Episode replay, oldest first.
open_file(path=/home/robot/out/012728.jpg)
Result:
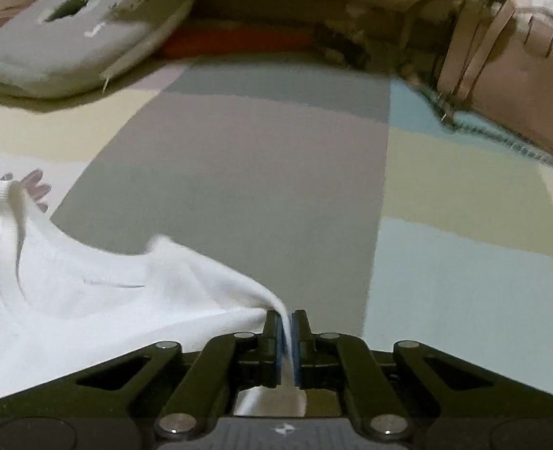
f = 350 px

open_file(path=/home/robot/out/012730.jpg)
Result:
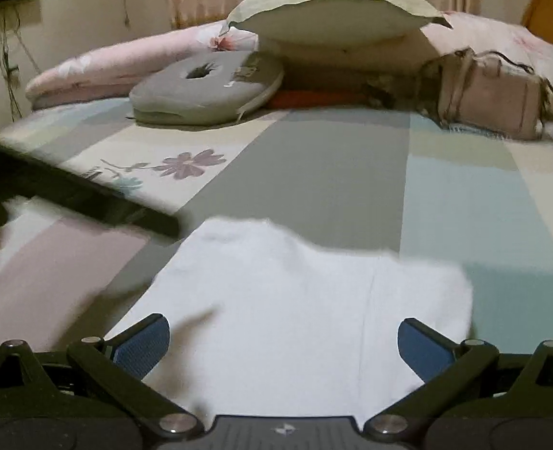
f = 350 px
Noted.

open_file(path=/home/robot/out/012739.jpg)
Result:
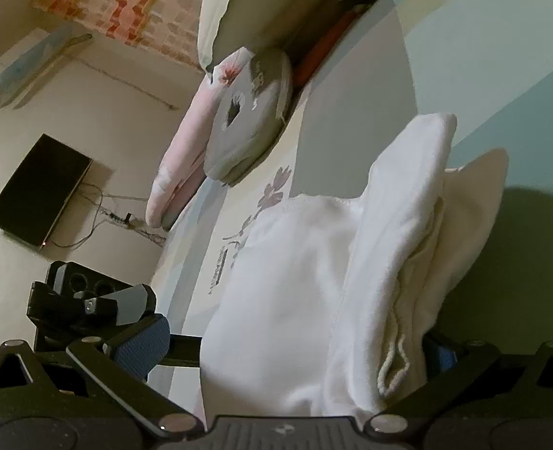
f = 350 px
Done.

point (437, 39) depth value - 32.1 centimeters
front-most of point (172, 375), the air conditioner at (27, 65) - point (172, 375)
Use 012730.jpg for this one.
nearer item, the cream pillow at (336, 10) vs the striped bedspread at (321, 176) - the striped bedspread
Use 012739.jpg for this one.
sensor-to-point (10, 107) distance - 200.0 centimeters
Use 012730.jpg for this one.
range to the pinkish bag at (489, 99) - 54.8 centimeters
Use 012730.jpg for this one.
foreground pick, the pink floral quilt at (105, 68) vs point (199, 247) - point (199, 247)
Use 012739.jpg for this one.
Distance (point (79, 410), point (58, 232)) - 224.7 centimeters
